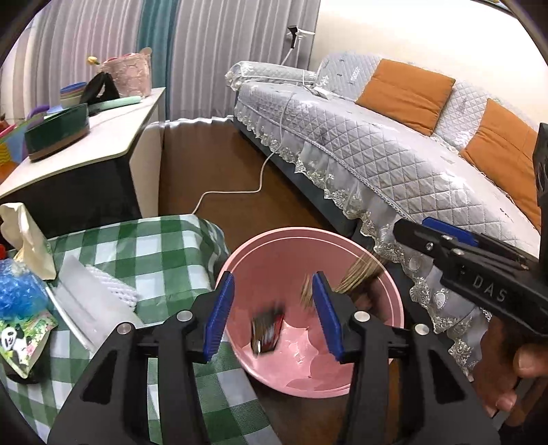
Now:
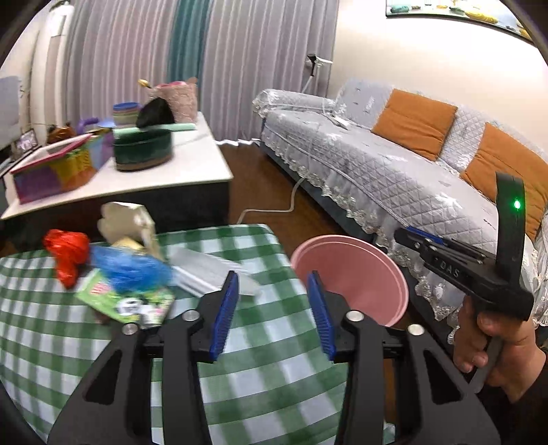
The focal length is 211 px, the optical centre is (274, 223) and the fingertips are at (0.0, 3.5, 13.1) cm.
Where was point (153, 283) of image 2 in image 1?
[29, 310]
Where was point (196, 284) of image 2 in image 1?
[70, 313]
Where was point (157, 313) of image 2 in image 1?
[27, 351]
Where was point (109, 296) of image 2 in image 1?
out of view
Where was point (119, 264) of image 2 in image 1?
out of view
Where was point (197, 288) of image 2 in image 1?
[72, 319]
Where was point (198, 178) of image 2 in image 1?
[87, 159]
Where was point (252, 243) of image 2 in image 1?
[159, 246]
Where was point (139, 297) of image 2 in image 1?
[16, 328]
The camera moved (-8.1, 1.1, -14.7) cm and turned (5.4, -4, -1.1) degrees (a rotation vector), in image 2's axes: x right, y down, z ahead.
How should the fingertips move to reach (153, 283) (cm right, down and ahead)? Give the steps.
In image 1: (29, 310)
Lens distortion: too large to triangulate
Estimated depth ≈ 22.7 cm
Right of the camera ≈ -15.1 cm
Down from the camera ≈ 7.6 cm
Offset = (right, down, depth) − fingertips = (-15.1, 7.6, 22.7) − (0.0, 3.5, 13.1) = (-15.1, 4.1, 9.6) cm
Would closing now pinch that exact spot? no
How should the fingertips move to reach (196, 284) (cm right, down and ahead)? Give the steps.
In image 1: (70, 313)
Lens distortion: too large to triangulate
Estimated depth ≈ 26.5 cm
Right of the camera ≈ -10.6 cm
Down from the camera ≈ 8.4 cm
Offset = (right, down, depth) − fingertips = (-10.6, 8.4, 26.5) − (0.0, 3.5, 13.1) = (-10.6, 4.9, 13.4) cm
Would closing now pinch that exact spot? no
